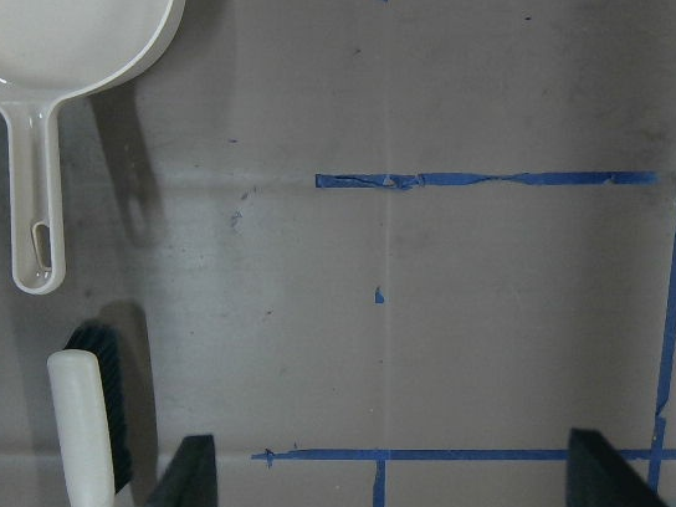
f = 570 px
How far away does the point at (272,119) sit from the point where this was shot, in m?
Approximately 0.445 m.
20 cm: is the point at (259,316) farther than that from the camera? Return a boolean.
True
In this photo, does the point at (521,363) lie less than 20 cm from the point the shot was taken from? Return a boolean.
False
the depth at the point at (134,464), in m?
Approximately 0.518 m.
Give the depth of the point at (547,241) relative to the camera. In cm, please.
Approximately 45.7 cm.
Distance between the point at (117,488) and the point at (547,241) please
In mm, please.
Approximately 410 mm.
